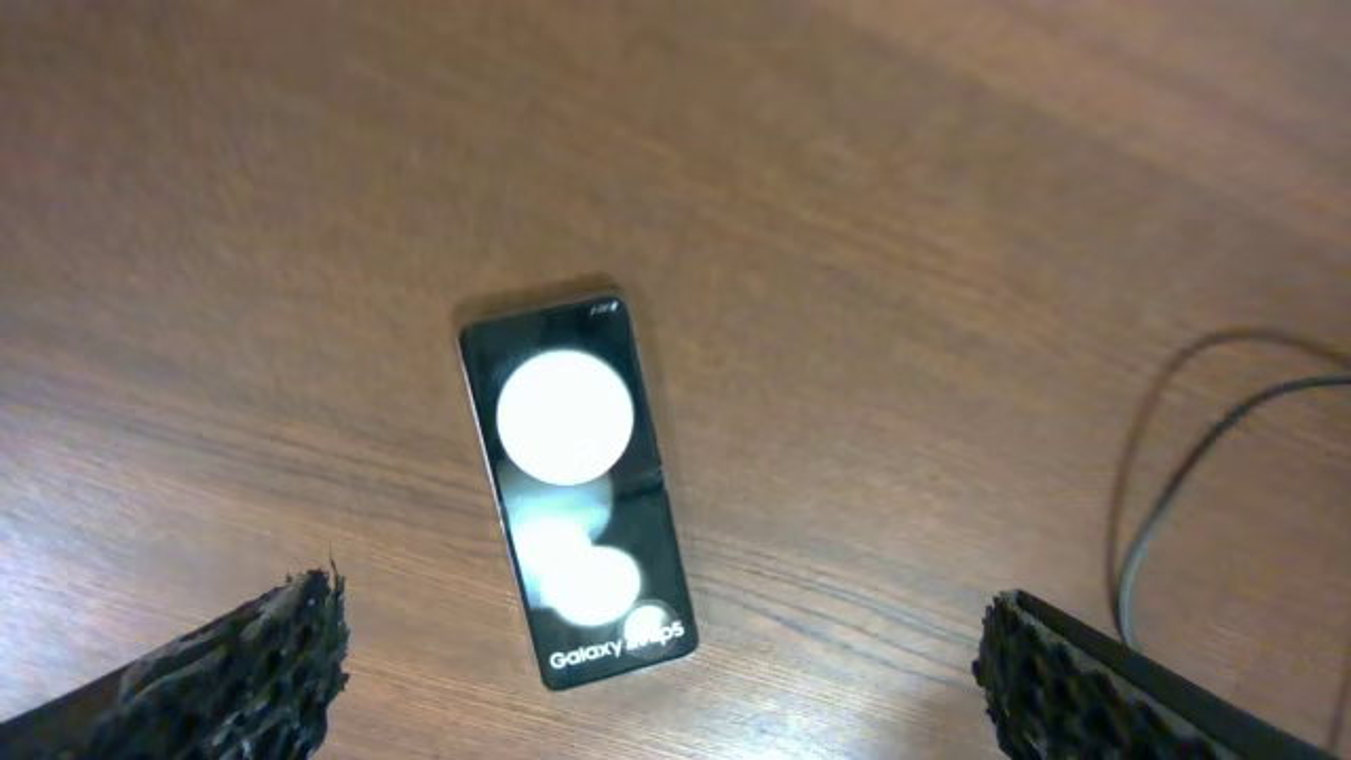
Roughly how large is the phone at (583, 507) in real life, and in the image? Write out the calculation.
True span: about 17.0 cm
Edges: (539, 310), (620, 672)
Span in pixels = sqrt((620 - 539)^2 + (672 - 310)^2) = 371 px
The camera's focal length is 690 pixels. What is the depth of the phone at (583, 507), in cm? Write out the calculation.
Depth = focal length * true span / span in pixels = 690 * 17.0 / 371 = 31.6 cm
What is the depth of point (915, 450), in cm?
33.8
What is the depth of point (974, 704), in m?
0.346
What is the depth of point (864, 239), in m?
0.332
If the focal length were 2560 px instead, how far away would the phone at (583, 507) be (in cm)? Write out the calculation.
Depth = focal length * true span / span in pixels = 2560 * 17.0 / 371 = 117.3 cm
